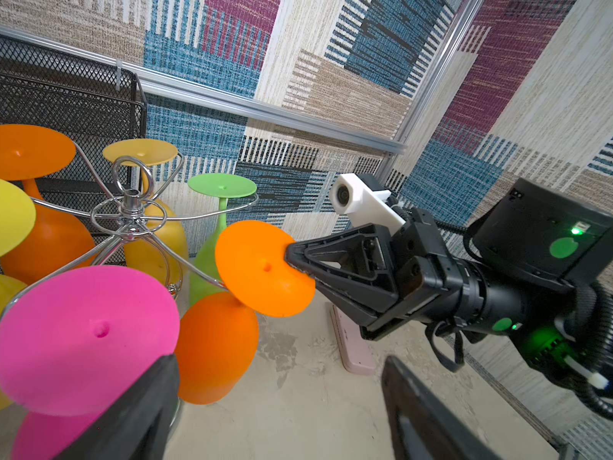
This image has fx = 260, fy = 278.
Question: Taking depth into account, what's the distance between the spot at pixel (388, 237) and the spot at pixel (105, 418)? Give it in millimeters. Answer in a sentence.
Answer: I'd say 199 millimeters.

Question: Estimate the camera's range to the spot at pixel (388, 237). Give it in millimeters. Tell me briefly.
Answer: Maybe 218 millimeters.

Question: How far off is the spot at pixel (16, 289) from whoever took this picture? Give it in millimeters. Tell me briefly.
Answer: Depth: 175 millimeters.

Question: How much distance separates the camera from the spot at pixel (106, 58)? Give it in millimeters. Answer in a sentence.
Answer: It's about 332 millimeters away.

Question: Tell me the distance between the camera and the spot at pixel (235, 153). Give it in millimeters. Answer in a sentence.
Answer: It's roughly 575 millimeters from the lens.

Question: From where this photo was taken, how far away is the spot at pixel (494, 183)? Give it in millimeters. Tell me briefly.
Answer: Depth: 729 millimeters.

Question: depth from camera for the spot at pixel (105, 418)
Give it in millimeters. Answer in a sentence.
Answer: That's 62 millimeters.

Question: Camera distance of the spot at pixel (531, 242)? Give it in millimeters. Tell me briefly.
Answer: Looks like 207 millimeters.

